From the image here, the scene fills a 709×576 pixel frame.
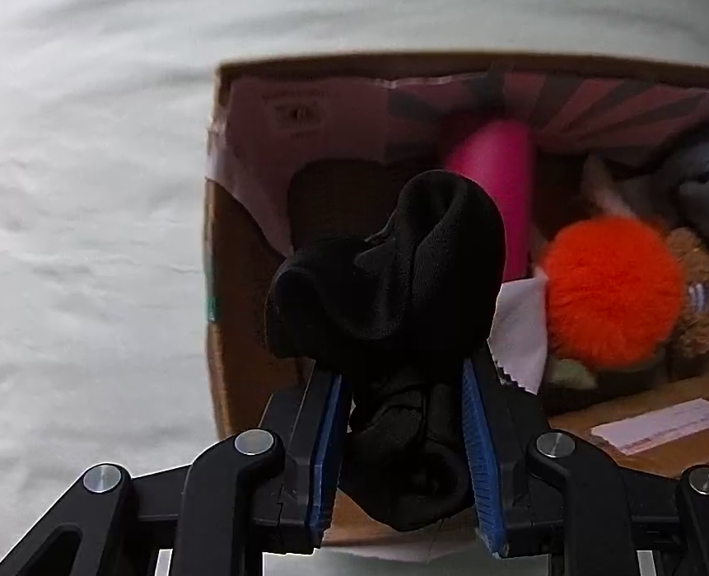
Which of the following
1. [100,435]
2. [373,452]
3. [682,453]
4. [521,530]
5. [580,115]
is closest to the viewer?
[521,530]

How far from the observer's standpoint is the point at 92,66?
10.90 inches

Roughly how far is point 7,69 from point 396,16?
10.99 inches

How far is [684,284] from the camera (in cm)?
21.3

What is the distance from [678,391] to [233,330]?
0.729 ft

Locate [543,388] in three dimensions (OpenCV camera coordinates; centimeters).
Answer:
(8.5, 4.8, 21.9)

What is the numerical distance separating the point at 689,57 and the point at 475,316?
1.018 ft

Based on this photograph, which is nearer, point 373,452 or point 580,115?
point 373,452

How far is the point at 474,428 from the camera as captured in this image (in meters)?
0.09

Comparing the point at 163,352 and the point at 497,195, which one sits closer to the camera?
the point at 497,195

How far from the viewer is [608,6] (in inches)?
10.93

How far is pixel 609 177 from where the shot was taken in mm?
246

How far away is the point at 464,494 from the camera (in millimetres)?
109

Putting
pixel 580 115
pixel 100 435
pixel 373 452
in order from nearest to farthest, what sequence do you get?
pixel 373 452 → pixel 580 115 → pixel 100 435

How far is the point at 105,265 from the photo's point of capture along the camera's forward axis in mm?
268

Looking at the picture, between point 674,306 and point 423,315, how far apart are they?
15.9 cm

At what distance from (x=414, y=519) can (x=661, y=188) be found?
0.22m

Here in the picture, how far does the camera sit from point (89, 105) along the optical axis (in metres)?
0.28

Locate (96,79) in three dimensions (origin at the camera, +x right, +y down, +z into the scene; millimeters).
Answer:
(-170, -127, 276)

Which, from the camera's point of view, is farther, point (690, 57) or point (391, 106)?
point (690, 57)

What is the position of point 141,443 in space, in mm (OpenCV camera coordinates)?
(-121, 90, 260)

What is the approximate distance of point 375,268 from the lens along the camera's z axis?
11.5cm

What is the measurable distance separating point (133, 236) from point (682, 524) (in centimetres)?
28.0
